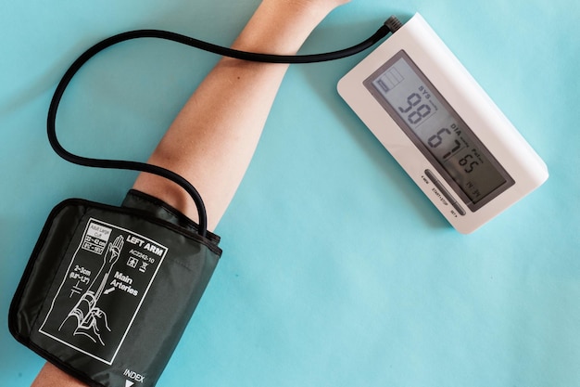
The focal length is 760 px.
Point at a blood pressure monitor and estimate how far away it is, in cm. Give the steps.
Location: (442, 127)
Edges: (375, 49), (509, 205)
Size in the image = sqrt((509 - 375)^2 + (205 - 49)^2) = 206 px
Actual size: about 13.3 cm
Distance from the camera = focal length * actual size / size in the image = 760 * 13.3 / 206 = 49.1 cm
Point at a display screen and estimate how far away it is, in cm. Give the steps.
Location: (436, 131)
Edges: (383, 66), (494, 196)
Size in the image = sqrt((494 - 383)^2 + (196 - 66)^2) = 171 px
Actual size: about 11.1 cm
Distance from the camera = focal length * actual size / size in the image = 760 * 11.1 / 171 = 49.3 cm
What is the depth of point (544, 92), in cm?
51.2
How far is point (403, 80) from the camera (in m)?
0.497
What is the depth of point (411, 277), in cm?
52.2
